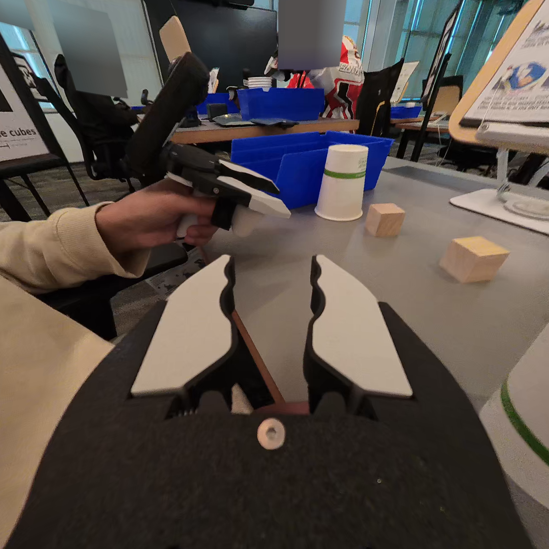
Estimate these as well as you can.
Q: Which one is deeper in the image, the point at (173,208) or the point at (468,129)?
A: point at (468,129)
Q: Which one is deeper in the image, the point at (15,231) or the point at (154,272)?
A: point at (154,272)
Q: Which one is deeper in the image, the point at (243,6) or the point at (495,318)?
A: point at (243,6)
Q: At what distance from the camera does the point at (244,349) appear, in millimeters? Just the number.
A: 221
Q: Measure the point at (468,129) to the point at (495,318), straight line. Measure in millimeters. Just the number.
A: 360
